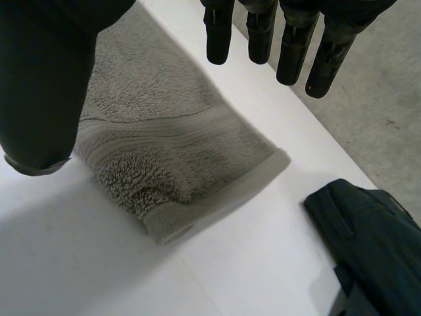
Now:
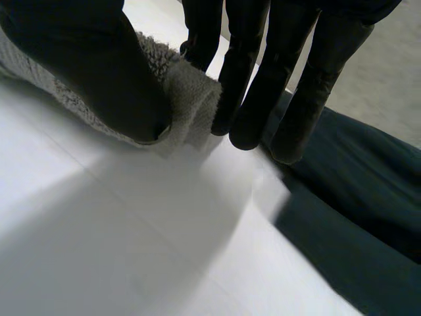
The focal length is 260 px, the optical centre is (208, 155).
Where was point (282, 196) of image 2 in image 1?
[336, 293]
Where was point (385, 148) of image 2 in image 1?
out of view
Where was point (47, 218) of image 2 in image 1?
out of view
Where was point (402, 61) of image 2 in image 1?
out of view
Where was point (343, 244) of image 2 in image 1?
out of view
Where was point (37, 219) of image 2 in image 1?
out of view
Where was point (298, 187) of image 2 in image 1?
[355, 290]
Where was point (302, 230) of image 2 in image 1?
out of view
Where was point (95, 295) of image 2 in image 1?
out of view
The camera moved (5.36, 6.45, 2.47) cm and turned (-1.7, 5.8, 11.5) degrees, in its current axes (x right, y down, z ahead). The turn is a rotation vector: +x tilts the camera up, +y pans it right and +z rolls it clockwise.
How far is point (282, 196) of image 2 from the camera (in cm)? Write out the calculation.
Match in image 1: (336, 293)
Lens distortion: small
With the camera's turn undone = (336, 293) rotated by (1.7, -5.8, -11.5) degrees = (326, 253)
Parallax in y = 253 − 196 = 57 px
Pixels from centre = 253 − 155 = 98 px
Depth = (focal length × move down − pixels from centre × move ahead) ÷ parallax = (260 × 6.45 − 98 × 2.47) ÷ 57 = (1677 − 242.06) ÷ 57 = 1434.94 ÷ 57 = 25.2 cm
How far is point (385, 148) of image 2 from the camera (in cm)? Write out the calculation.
Match in image 1: out of view, so can't triangulate
Depth ≈ 22.3 cm
